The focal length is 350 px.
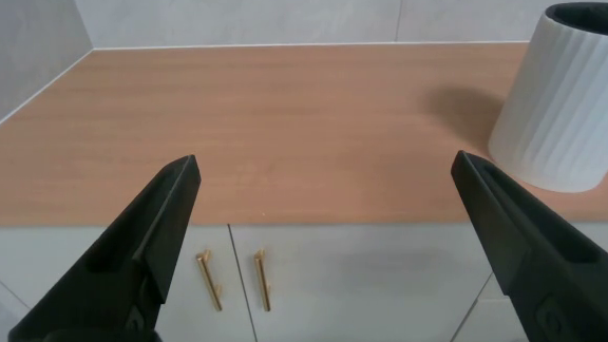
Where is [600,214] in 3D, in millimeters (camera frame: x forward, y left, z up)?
(437, -377, -56)

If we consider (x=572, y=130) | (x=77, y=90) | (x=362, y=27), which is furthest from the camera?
(x=362, y=27)

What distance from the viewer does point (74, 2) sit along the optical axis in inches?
31.50

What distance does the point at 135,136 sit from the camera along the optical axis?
562mm

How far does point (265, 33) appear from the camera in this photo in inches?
34.10

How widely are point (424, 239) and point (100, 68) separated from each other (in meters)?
0.77

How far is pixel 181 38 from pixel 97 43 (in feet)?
0.69

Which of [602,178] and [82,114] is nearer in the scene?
[602,178]

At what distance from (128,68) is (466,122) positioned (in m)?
0.71

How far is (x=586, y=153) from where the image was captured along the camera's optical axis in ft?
1.38

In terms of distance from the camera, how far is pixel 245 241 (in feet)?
1.55

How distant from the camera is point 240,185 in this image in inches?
18.32

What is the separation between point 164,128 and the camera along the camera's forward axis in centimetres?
57.8

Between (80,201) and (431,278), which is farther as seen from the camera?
(431,278)

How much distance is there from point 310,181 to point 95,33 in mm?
734

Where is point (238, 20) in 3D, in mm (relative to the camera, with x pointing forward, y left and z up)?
(845, 160, 363)

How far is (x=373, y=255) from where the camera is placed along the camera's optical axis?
19.85 inches

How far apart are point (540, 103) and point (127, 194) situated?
53.2cm

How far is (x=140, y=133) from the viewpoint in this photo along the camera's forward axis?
0.57 m

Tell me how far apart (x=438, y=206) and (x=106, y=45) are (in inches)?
34.38

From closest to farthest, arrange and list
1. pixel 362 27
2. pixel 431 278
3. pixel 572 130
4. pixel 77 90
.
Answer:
pixel 572 130
pixel 431 278
pixel 77 90
pixel 362 27

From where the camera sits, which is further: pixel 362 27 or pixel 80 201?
pixel 362 27

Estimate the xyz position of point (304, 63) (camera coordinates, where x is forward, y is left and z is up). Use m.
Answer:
(0.786, -0.001, 0.240)
